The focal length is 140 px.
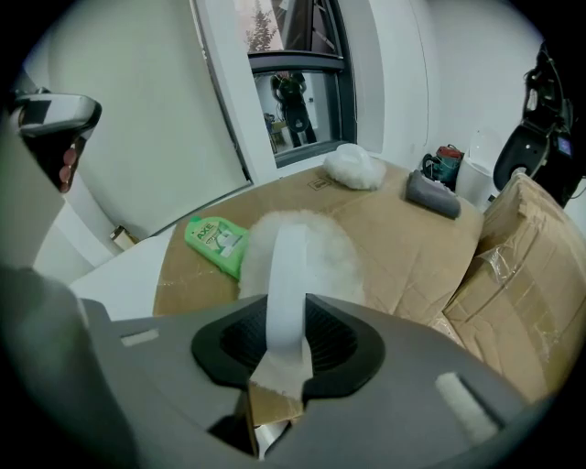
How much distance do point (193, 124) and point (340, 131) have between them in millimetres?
1016

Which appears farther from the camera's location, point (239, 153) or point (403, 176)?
point (239, 153)

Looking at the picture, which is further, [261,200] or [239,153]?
[239,153]

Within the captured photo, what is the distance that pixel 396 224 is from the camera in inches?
8.68

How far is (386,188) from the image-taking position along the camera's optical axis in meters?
0.298

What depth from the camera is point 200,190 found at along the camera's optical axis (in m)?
0.607

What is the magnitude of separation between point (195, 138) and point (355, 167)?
644mm

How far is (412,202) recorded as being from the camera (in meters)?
0.247

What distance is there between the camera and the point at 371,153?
2.682 feet

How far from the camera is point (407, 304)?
136 millimetres

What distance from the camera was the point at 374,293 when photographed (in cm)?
15.7

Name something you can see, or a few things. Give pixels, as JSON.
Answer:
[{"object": "dark pouch", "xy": [430, 195]}]

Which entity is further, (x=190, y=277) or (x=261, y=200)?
(x=261, y=200)

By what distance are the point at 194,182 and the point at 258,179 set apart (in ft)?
1.102

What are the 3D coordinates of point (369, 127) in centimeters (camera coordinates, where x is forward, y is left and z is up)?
(74.0, -52.6, 69.6)

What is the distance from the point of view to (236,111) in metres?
0.356

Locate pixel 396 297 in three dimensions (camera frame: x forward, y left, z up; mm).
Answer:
(146, -138, -88)

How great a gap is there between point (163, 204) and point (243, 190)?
422mm
